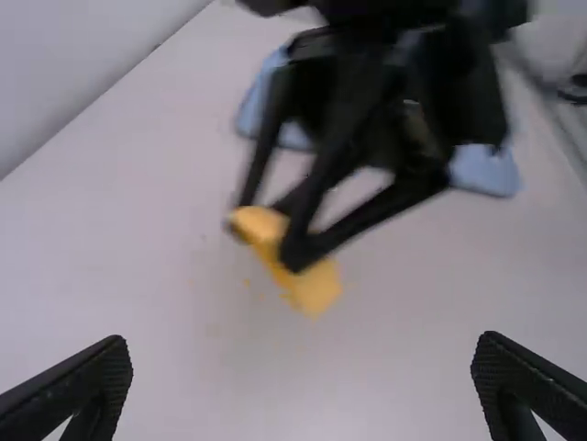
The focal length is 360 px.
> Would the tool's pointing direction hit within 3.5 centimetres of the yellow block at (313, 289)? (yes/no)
yes
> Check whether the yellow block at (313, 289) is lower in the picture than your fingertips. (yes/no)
no
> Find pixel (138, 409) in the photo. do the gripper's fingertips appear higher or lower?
higher
